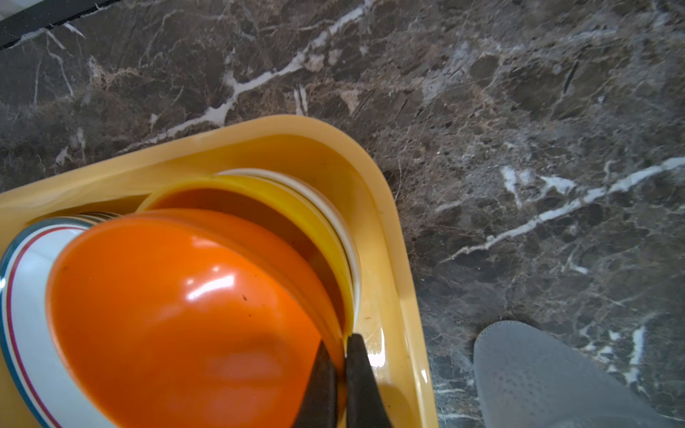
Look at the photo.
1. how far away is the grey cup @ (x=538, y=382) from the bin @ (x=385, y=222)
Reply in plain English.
The bin @ (x=385, y=222) and the grey cup @ (x=538, y=382) are 10.5 cm apart.
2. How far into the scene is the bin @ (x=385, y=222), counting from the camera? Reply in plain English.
In this image, the depth of the bin @ (x=385, y=222) is roughly 10.2 cm.
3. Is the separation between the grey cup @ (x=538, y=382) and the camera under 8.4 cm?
nope
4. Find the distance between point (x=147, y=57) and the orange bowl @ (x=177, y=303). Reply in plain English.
Measured in 3D, the distance from point (x=147, y=57) to the orange bowl @ (x=177, y=303) is 18.7 cm.
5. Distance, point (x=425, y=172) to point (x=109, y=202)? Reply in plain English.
The 3D distance between point (x=425, y=172) and point (x=109, y=202) comes to 22.7 cm.
